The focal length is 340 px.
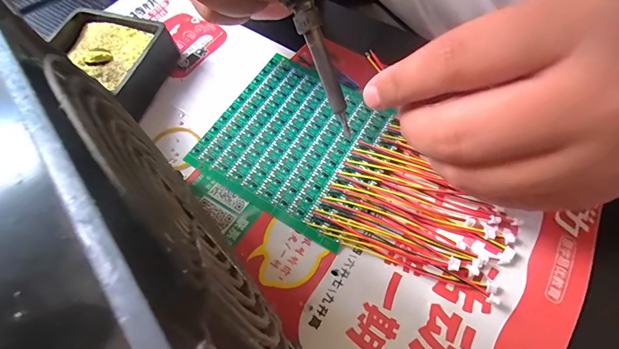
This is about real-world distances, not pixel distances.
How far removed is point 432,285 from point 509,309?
34 mm

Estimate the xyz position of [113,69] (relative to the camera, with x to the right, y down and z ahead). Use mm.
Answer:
(-123, -66, 212)

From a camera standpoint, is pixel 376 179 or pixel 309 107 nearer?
pixel 376 179

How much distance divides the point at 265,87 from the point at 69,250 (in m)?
0.150

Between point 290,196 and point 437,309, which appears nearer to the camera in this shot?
point 437,309

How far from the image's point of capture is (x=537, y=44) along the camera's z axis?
0.104 metres

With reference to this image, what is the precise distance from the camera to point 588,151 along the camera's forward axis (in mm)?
104

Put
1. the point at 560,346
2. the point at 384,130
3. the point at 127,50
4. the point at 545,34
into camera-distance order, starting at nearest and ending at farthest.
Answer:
1. the point at 545,34
2. the point at 560,346
3. the point at 384,130
4. the point at 127,50

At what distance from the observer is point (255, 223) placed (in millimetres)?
177

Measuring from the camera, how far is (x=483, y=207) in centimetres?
17.4

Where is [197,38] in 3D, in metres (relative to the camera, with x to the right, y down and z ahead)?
(-0.082, -0.100, 0.247)

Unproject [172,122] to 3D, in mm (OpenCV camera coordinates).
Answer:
(-87, -33, 212)

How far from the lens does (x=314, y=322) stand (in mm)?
152

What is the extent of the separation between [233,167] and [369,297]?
99 millimetres

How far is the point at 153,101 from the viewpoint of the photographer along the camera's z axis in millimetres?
219

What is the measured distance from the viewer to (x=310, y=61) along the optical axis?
229 mm

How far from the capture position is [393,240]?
17.2cm

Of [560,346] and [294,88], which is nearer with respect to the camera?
[560,346]

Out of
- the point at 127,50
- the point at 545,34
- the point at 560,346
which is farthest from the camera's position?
the point at 127,50

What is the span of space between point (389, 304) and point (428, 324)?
1.9 cm

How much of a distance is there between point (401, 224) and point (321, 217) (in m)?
0.042

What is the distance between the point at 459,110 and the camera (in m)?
0.118

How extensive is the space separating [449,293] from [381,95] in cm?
9.8
